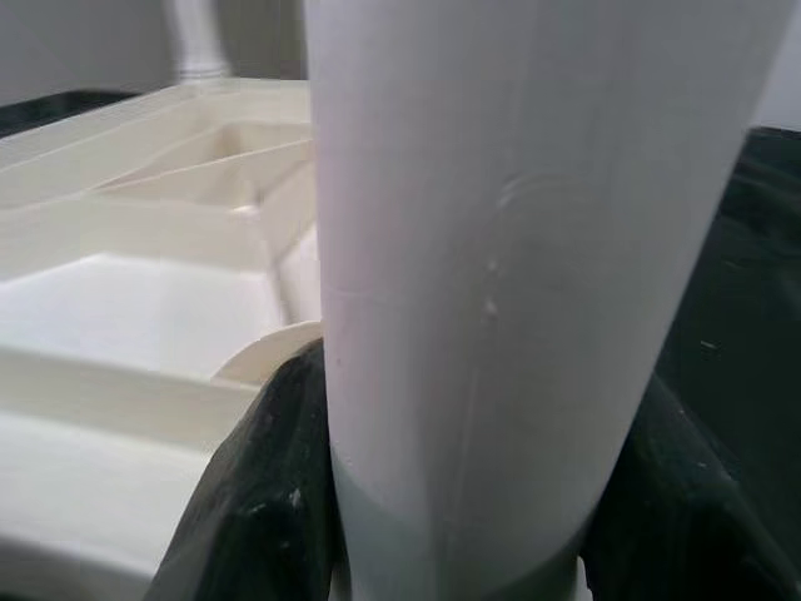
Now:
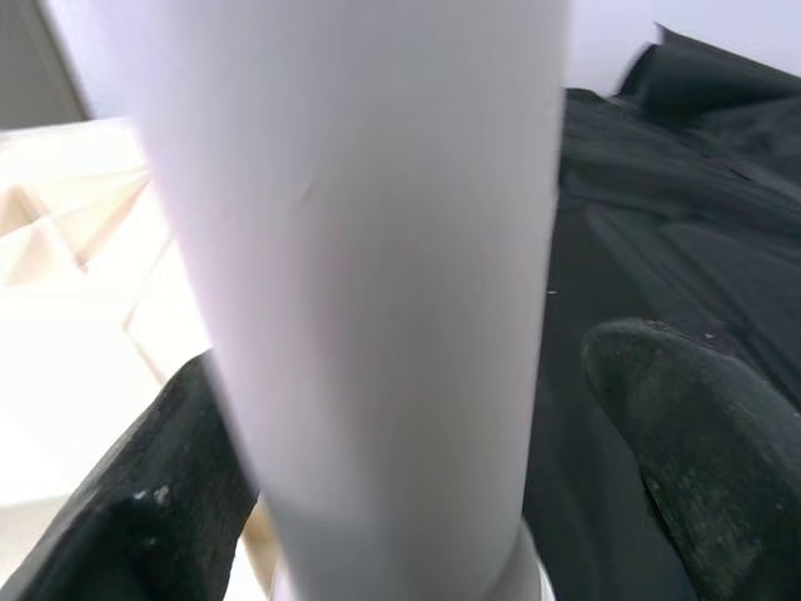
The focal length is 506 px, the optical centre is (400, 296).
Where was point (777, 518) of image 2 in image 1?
out of view
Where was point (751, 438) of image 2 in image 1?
out of view
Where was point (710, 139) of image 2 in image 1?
out of view
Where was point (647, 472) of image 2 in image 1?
on the gripper
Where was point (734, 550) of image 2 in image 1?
out of view
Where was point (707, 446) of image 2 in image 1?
out of view
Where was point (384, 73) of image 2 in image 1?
out of view
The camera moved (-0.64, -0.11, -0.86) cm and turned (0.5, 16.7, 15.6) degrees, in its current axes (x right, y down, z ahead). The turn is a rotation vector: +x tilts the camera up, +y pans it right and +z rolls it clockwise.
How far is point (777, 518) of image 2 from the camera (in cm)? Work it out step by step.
Match in image 1: out of view, so can't triangulate
Depth by eye ≈ 5.6 cm
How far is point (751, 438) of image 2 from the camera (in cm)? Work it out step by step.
Match in image 1: out of view, so can't triangulate
Depth by eye ≈ 6.0 cm
